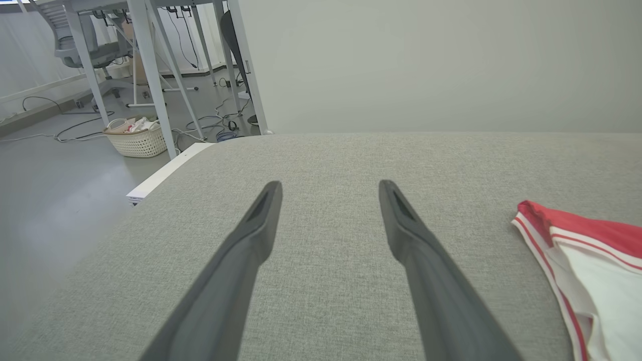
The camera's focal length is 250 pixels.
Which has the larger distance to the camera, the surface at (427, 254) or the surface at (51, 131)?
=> The surface at (51, 131).
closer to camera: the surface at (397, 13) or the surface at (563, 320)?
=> The surface at (563, 320).
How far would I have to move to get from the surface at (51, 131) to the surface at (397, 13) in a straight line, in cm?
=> 298.7 cm.
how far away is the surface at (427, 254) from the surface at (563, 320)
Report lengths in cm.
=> 19.5 cm.
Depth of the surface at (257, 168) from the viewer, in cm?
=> 38.3 cm.
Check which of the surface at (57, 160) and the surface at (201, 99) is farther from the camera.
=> The surface at (201, 99).
